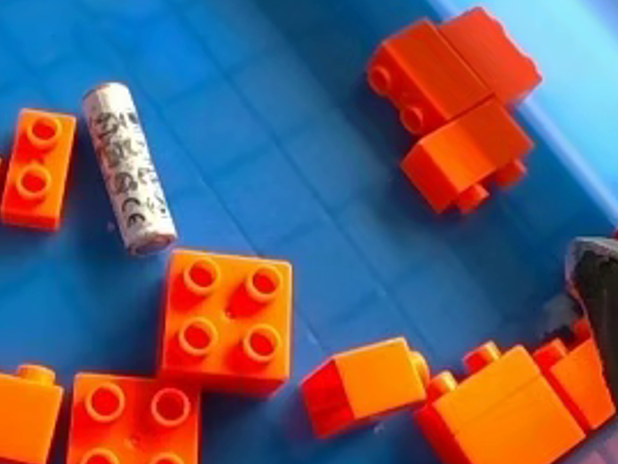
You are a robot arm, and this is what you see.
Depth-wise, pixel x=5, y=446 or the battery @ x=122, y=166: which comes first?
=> Pixel x=5, y=446.
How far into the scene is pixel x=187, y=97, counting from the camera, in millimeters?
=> Approximately 252 millimeters.
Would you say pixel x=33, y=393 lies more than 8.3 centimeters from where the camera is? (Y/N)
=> Y.
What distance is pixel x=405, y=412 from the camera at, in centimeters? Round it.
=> Approximately 23 centimeters.
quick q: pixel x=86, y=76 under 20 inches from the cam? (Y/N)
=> Y.
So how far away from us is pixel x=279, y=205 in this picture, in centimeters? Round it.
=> Approximately 25 centimeters.
